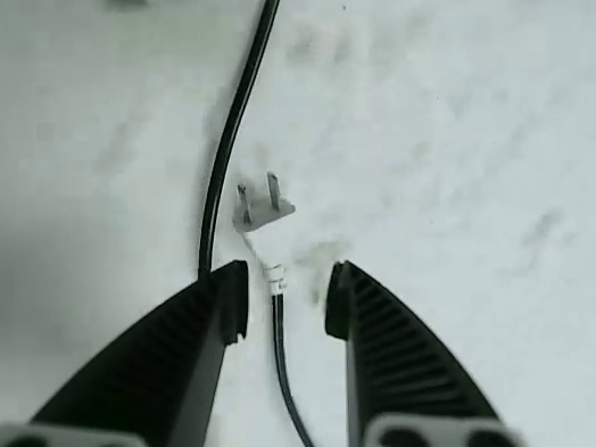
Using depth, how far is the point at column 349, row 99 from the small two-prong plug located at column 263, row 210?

Approx. 5.6 cm

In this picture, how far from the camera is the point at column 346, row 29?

Approx. 20.0 cm

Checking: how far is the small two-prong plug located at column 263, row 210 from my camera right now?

Approx. 21.1 cm

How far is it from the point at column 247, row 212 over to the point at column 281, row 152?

Approx. 2.8 cm

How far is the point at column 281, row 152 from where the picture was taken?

Approx. 20.7 cm

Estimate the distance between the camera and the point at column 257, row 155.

Approx. 20.6 cm

